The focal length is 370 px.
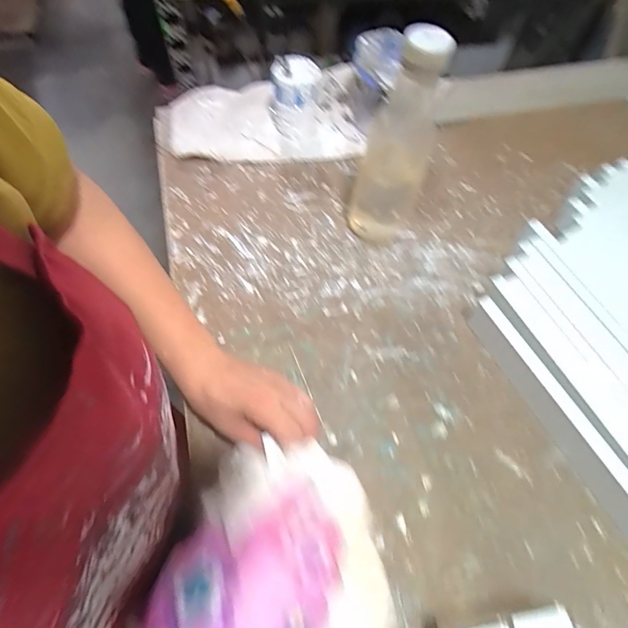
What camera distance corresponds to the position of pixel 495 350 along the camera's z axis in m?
0.412

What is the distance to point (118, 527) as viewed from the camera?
0.218m

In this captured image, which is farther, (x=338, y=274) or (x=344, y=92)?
(x=344, y=92)

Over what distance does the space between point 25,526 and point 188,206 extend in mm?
447

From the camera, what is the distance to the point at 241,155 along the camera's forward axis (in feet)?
1.924

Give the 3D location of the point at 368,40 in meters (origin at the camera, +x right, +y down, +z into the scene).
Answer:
(0.082, -0.411, 0.561)

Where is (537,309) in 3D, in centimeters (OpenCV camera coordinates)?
(24.8, -0.5, 41.3)

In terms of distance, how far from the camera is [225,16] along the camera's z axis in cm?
165.9

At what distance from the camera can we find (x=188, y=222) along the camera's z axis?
50.6 centimetres

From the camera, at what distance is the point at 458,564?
32.2cm

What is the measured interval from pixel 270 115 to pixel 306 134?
0.269 ft

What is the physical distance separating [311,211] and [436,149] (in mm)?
234

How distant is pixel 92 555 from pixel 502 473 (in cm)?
34.2

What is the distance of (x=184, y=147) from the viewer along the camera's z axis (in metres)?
0.574

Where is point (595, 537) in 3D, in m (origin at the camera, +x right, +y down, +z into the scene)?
(0.256, 0.203, 0.339)

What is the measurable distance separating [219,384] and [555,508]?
0.332m

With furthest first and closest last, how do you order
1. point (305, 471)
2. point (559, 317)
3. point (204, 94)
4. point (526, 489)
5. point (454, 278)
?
point (204, 94) > point (454, 278) > point (559, 317) > point (526, 489) > point (305, 471)

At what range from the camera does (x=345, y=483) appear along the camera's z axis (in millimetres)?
283

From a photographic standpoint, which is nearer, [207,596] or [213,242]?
[207,596]

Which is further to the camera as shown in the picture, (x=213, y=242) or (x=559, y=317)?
(x=213, y=242)

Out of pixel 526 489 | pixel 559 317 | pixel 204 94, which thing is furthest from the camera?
pixel 204 94

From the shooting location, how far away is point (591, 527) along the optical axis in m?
0.344

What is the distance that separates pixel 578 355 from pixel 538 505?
15.9 cm
